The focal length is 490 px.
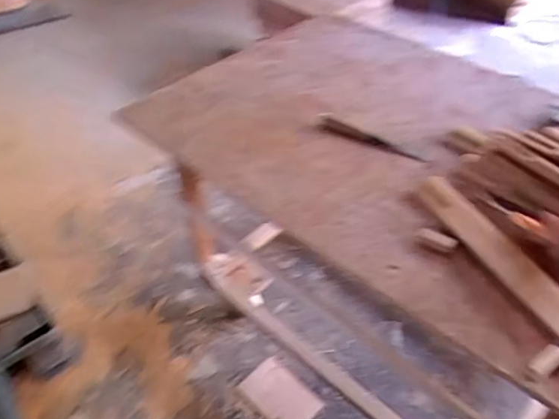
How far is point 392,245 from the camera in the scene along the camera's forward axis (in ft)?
2.81

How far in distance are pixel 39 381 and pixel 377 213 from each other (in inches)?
44.78

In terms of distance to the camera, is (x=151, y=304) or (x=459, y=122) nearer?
(x=459, y=122)

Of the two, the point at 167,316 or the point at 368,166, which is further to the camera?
the point at 167,316

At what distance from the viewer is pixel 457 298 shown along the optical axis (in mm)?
762

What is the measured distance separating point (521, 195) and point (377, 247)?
0.29 meters

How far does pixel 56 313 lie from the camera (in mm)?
1680

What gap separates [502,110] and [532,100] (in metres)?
0.09

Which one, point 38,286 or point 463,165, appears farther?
point 38,286

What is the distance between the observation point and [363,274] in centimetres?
81.4

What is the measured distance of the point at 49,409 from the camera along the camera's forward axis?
1.40 meters

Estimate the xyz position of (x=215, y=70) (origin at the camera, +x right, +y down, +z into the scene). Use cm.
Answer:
(-16.5, -36.2, 128.8)

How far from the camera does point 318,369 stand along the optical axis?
1.49 meters

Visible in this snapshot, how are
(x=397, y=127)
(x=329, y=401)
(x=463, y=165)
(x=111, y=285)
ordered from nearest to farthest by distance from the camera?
(x=463, y=165)
(x=397, y=127)
(x=329, y=401)
(x=111, y=285)

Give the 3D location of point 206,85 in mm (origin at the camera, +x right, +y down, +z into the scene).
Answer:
(-184, -314, 1255)

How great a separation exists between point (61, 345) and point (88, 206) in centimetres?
61.7

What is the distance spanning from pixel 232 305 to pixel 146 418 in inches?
16.96

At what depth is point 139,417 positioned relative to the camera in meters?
1.43

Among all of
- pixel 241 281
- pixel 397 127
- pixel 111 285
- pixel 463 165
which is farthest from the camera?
pixel 111 285

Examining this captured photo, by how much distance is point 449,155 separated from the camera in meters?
1.02

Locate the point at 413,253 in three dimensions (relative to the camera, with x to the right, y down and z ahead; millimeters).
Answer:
(234, 76, 837)

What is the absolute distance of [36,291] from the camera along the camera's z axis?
1.70 m

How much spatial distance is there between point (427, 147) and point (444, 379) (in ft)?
2.75
